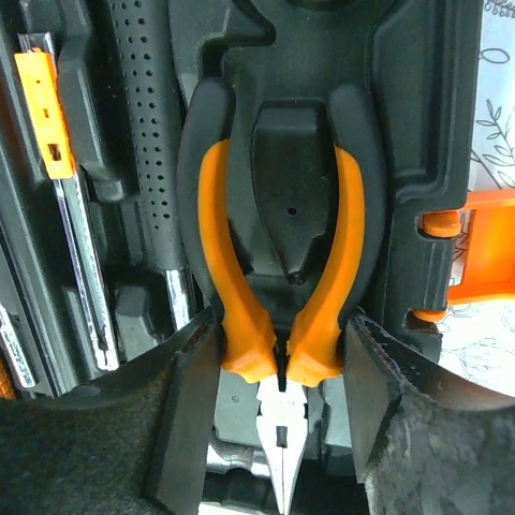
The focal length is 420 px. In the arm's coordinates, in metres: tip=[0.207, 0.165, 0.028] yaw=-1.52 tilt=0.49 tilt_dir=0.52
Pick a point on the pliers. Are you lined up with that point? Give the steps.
Pliers: at (202, 160)
Spot straight below the gripper: (281, 314)
Gap right in the picture ≈ -0.018 m
Gap up in the picture ≈ 0.056 m
Picture right, in the arm's axes = (cos(yaw), sin(yaw)) = (cos(-1.52), sin(-1.52)) = (0.051, -0.999)
Picture up, in the arm's axes = (-sin(yaw), cos(yaw)) = (0.999, 0.051)
Move = gap right × picture right + gap up × picture up = -0.018 × (0.051, -0.999) + 0.056 × (0.999, 0.051) = (0.055, 0.021) m
Goal = tip + move = (0.207, 0.165) + (0.055, 0.021) = (0.262, 0.186) m
Length of the move = √(0.055² + 0.021²) = 0.059 m
Lined up (within 0.02 m)? 0.059 ≥ 0.02, so no
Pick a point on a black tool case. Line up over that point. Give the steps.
Black tool case: at (133, 56)
Spot straight below the gripper: (281, 314)
Gap right in the picture ≈ -0.047 m
Gap up in the picture ≈ 0.082 m
Picture right, in the arm's axes = (cos(yaw), sin(yaw)) = (cos(-1.52), sin(-1.52)) = (0.051, -0.999)
Picture up, in the arm's axes = (-sin(yaw), cos(yaw)) = (0.999, 0.051)
Move = gap right × picture right + gap up × picture up = -0.047 × (0.051, -0.999) + 0.082 × (0.999, 0.051) = (0.080, 0.051) m
Goal = tip + move = (0.207, 0.165) + (0.080, 0.051) = (0.287, 0.216) m
Length of the move = √(0.080² + 0.051²) = 0.095 m
Lined up before moving (within 0.02 m)? 0.095 ≥ 0.02, so no
